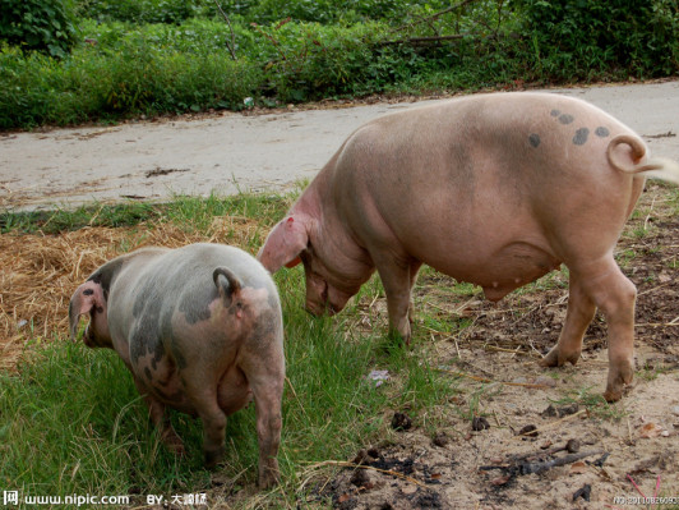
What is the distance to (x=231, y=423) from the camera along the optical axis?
10.9ft

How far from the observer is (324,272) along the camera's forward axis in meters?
4.25

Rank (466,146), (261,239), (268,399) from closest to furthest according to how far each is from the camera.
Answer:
(268,399) → (466,146) → (261,239)

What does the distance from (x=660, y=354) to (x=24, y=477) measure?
279 cm

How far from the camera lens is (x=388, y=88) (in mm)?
10389

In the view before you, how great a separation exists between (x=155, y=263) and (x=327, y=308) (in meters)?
1.29

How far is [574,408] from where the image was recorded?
11.2 feet

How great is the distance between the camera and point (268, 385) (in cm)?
284

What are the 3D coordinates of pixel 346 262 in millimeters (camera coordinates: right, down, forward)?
(36, 39, 4152)

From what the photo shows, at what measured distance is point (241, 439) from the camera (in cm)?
326

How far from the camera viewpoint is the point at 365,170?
12.4 ft

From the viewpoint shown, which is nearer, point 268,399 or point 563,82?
point 268,399

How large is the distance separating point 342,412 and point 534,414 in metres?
0.81

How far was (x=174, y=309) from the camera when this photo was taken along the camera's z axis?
9.21 ft

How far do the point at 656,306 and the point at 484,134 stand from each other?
61.9 inches

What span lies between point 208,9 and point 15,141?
7.96m

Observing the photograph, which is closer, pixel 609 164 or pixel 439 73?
pixel 609 164

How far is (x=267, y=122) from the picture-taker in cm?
960

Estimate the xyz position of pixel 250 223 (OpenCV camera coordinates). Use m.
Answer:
(-0.61, -0.22, 5.60)

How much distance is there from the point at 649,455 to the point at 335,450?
1.16m

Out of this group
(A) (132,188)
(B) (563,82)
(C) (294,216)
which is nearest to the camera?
(C) (294,216)

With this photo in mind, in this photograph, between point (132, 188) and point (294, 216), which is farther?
point (132, 188)

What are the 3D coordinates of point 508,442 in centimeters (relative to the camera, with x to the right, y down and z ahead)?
(67, 74, 319)
